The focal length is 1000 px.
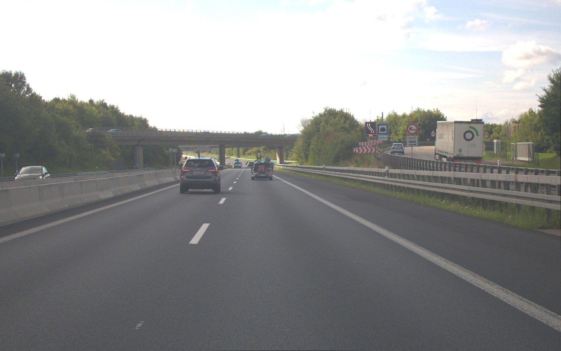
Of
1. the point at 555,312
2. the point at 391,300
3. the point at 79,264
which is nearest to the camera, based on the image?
the point at 555,312

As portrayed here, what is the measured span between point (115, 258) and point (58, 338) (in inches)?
271

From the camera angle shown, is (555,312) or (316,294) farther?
(316,294)

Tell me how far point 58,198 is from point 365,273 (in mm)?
16929

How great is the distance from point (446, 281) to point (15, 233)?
1061cm

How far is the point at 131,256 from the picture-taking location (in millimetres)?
15988

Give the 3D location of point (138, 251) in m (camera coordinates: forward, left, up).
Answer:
(16.69, 2.33, -1.32)

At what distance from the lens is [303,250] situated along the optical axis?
17.1 meters

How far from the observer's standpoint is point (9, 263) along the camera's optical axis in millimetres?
14732

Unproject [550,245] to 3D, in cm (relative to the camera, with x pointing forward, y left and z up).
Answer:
(1841, -501, -134)

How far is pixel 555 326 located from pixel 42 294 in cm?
569

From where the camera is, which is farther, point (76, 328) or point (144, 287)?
point (144, 287)

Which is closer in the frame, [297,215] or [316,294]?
[316,294]

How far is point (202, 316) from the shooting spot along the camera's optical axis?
985 centimetres

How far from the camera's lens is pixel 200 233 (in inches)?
825

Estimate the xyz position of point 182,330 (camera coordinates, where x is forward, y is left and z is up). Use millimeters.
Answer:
(9034, 867, -1417)

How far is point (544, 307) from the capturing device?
10535mm

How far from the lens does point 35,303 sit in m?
10.7

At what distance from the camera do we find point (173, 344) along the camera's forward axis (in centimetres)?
836

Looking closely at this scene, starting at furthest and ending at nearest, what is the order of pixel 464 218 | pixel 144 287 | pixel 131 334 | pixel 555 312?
1. pixel 464 218
2. pixel 144 287
3. pixel 555 312
4. pixel 131 334

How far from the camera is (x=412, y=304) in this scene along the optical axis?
10592mm

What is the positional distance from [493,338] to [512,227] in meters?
15.2

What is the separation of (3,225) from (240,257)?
320 inches
